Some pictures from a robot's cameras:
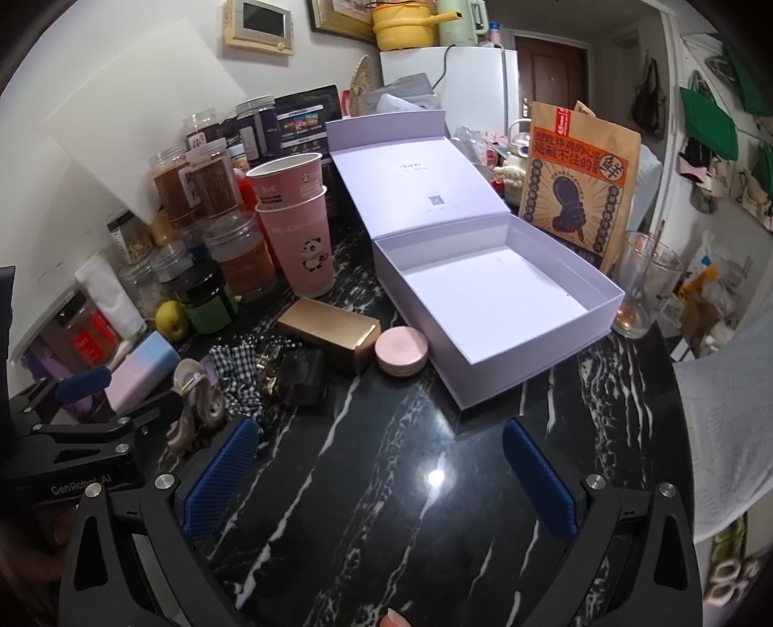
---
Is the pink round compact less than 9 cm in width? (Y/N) Y.
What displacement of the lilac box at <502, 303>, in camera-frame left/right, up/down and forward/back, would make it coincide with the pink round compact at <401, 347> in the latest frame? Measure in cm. Left 12.7 cm, then down 4.7 cm, then back 5.5 cm.
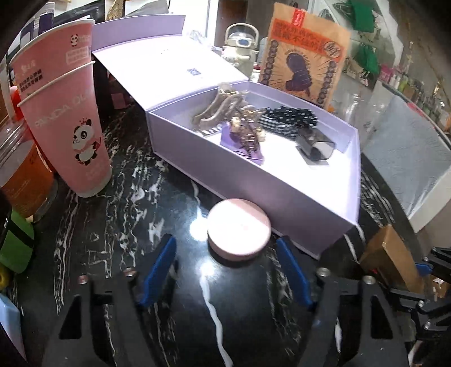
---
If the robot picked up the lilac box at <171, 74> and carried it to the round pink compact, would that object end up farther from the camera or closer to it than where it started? Closer.
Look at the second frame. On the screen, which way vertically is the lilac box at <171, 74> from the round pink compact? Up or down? Up.
